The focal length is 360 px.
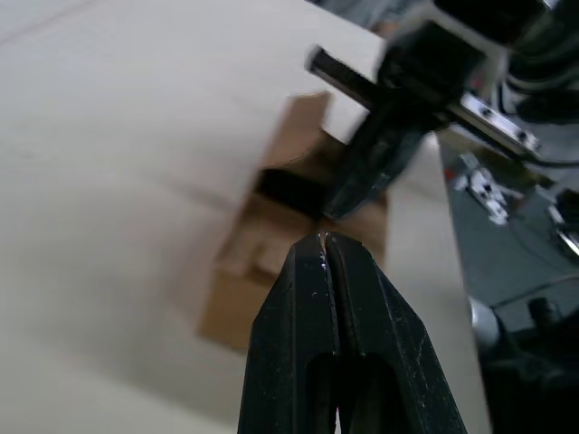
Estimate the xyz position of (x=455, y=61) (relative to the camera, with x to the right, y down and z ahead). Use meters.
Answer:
(0.076, -0.071, 0.160)

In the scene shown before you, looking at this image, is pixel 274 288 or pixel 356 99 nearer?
pixel 274 288

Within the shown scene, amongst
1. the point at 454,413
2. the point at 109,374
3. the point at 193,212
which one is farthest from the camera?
the point at 193,212

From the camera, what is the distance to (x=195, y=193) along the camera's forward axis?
0.219m

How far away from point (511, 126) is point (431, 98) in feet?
0.132

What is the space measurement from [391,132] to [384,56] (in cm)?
3.9

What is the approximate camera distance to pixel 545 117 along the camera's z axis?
0.302 meters

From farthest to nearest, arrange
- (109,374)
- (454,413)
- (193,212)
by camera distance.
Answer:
(193,212), (109,374), (454,413)

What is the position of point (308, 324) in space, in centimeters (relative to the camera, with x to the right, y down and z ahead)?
(0.4, 1.8, 6.1)

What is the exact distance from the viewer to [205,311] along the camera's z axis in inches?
5.91

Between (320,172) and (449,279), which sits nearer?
(320,172)

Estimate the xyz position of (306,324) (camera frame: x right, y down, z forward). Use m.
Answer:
(0.003, 0.018, 0.061)

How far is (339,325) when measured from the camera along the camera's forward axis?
2.51 inches

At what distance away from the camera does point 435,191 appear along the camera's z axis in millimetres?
330

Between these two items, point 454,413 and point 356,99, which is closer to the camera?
point 454,413

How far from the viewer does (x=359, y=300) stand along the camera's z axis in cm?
6.4

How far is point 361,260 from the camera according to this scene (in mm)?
73

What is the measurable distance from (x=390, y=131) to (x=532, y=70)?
0.606 ft

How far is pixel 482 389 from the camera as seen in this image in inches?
8.22

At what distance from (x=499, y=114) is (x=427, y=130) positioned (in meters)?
0.033

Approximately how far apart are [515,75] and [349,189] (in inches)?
8.53

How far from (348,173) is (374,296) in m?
0.101

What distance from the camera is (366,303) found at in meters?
0.064
